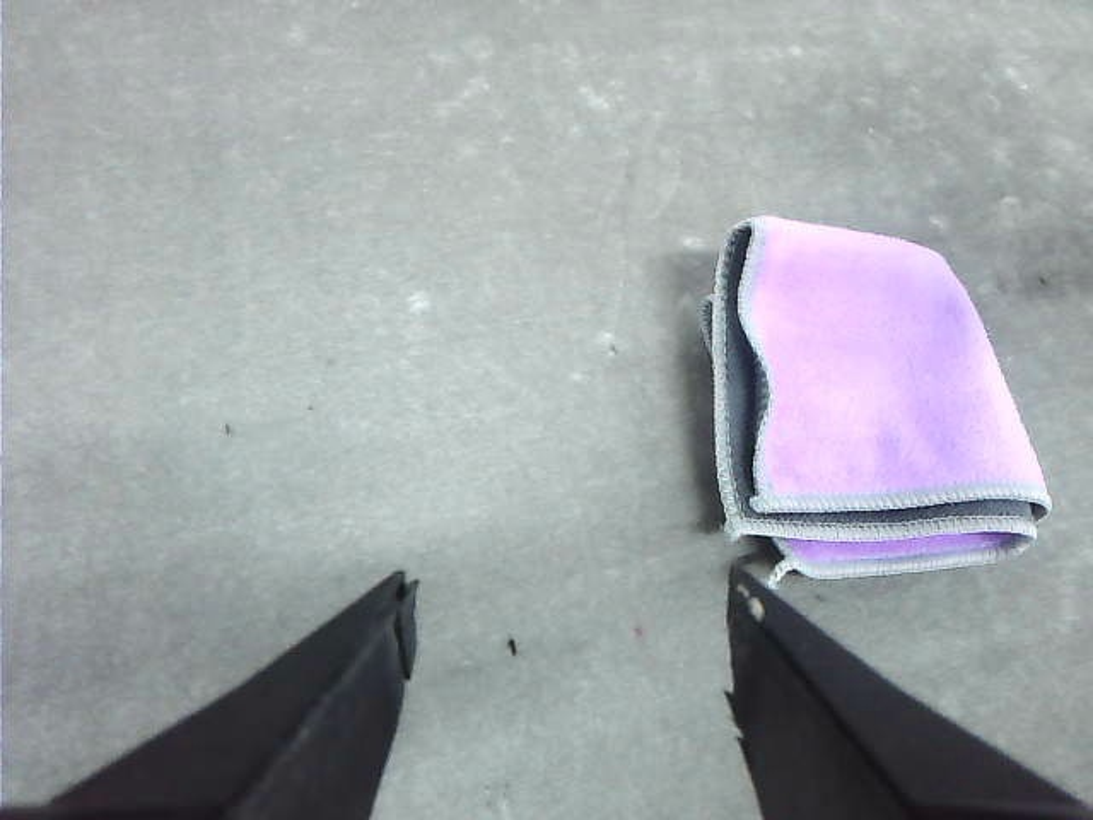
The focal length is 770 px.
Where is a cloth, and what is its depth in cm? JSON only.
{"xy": [875, 448], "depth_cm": 28.1}
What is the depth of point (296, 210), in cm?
32.2
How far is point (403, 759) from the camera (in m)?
0.24
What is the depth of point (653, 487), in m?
0.29
